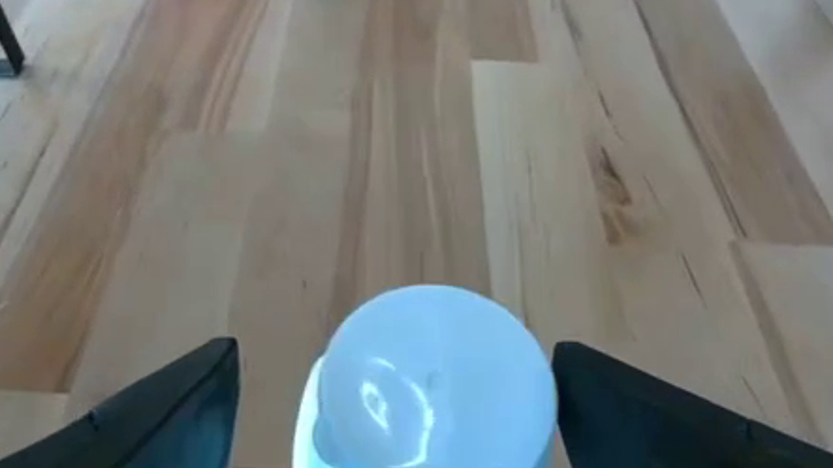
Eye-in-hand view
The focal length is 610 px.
Distance between end-effector fingertips and the white bottle, in centimeters?
=> 1.2 centimeters
